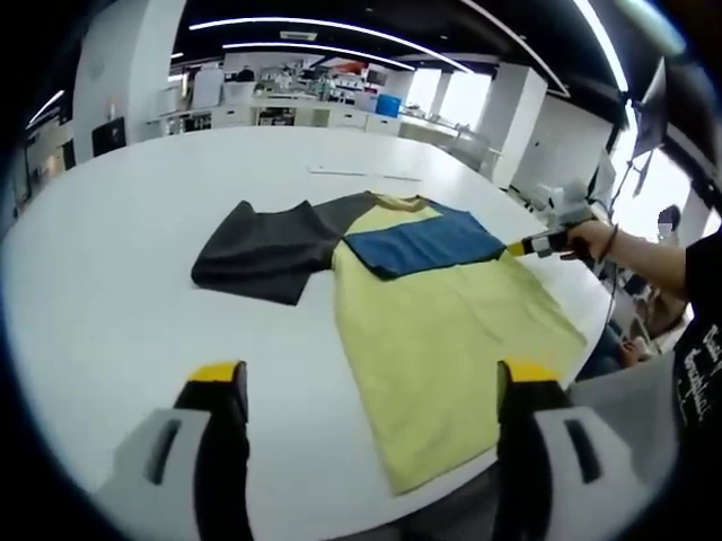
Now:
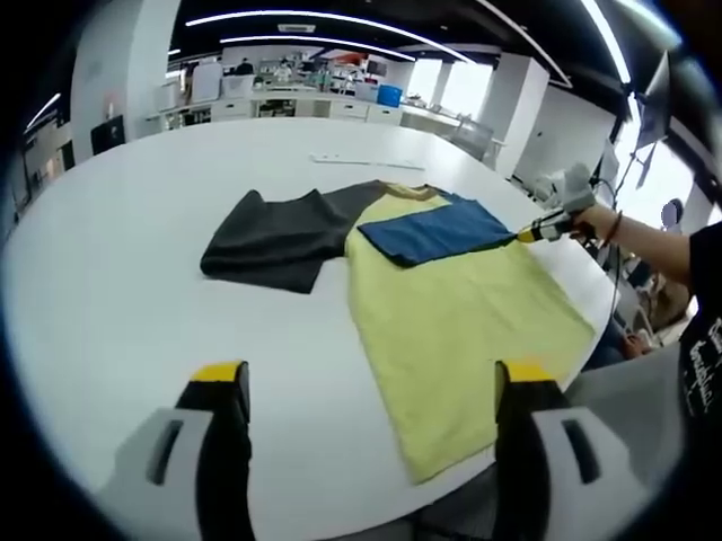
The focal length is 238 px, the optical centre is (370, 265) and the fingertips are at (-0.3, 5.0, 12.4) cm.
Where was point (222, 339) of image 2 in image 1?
[211, 347]
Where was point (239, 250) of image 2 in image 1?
[229, 261]
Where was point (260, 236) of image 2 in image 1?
[249, 247]
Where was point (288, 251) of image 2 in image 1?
[275, 263]
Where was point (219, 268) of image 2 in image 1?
[208, 278]
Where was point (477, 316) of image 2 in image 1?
[464, 328]
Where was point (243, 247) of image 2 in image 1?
[232, 258]
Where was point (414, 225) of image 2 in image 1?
[401, 237]
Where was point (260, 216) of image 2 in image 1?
[250, 228]
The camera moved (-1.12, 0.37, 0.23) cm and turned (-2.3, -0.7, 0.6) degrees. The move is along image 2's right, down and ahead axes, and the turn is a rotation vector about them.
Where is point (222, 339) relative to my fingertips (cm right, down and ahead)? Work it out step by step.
Match in image 1: (211, 347)
Lens distortion: too large to triangulate
Depth by eye ~ 16.7 cm
Right of the camera ~ -12.6 cm
Down from the camera ~ 6.4 cm
Offset = (right, down, depth) - fingertips = (-12.6, 6.4, 16.7) - (-0.3, 5.0, 12.4) = (-12.3, 1.4, 4.3) cm
Is that point where the fingertips would close? no
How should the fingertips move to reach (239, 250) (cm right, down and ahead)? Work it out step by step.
Match in image 1: (229, 261)
Lens distortion: too large to triangulate
Depth by eye ~ 23.0 cm
Right of the camera ~ -14.2 cm
Down from the camera ~ -1.6 cm
Offset = (right, down, depth) - fingertips = (-14.2, -1.6, 23.0) - (-0.3, 5.0, 12.4) = (-13.9, -6.6, 10.6) cm
Is that point where the fingertips would close? no
